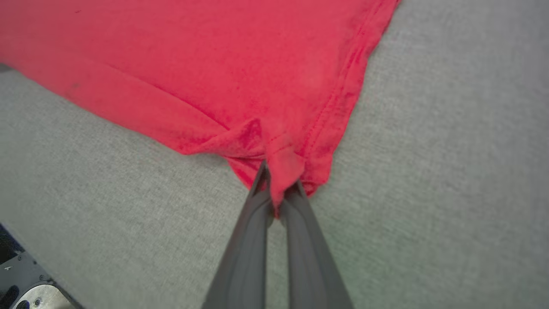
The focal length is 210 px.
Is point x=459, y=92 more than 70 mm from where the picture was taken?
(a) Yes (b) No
(a) Yes
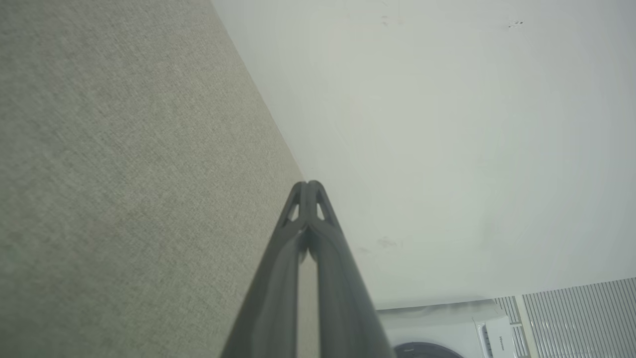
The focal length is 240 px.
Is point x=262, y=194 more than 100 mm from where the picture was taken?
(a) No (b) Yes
(b) Yes
